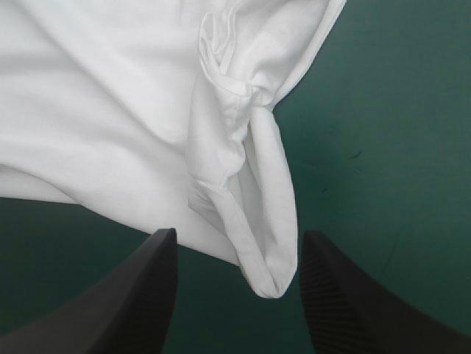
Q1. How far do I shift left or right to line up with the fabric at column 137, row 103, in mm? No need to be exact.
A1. left by 72

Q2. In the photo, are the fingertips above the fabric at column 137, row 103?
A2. no

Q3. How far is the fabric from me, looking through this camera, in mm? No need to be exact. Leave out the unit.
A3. 263

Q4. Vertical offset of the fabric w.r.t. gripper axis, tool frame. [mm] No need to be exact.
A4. up by 18

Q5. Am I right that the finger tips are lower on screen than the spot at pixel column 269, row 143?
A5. yes

